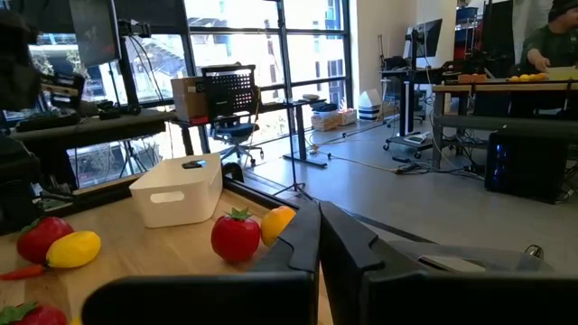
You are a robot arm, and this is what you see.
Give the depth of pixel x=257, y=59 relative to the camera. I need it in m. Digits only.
4.189
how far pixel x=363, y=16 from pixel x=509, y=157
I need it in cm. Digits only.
345.3
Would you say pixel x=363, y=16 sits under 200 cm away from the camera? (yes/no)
no
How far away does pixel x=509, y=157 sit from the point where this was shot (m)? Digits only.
2.458
